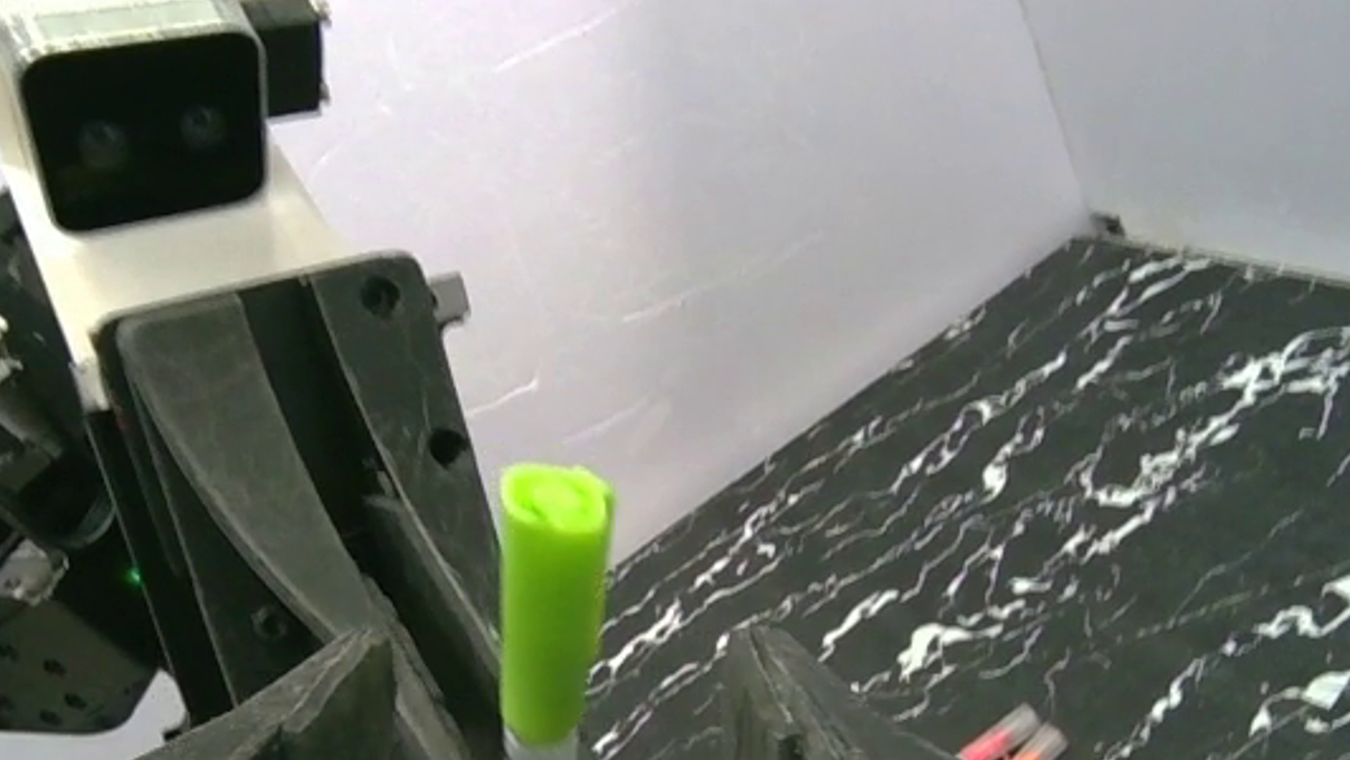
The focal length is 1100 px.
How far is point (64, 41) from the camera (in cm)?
17.8
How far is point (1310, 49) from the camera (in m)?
0.62
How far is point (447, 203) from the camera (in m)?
0.71
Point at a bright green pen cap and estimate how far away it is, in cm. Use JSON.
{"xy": [550, 497], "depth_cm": 11.9}
